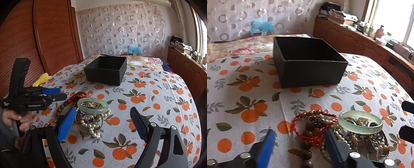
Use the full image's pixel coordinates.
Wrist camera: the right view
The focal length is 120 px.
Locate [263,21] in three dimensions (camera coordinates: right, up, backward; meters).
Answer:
(-0.728, 1.043, -1.713)

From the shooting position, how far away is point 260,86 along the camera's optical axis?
0.210 meters

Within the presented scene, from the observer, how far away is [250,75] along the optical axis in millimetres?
229

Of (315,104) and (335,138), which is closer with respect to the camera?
(335,138)

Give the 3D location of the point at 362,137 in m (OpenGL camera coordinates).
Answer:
(0.072, -0.068, -0.142)

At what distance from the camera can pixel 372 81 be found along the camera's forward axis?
1.053 feet

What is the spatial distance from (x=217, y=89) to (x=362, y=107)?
11.13 inches

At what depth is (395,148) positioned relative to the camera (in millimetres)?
160

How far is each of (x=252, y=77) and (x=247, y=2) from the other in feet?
6.210

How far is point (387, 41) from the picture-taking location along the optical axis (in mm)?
1362

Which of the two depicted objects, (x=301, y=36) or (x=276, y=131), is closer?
(x=276, y=131)

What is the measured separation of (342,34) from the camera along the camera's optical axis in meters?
1.650

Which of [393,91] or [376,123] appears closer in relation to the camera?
[376,123]

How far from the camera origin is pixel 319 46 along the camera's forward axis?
1.041 ft

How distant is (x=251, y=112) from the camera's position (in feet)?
0.531

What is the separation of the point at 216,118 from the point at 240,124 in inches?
1.72

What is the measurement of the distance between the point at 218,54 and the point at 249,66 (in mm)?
932
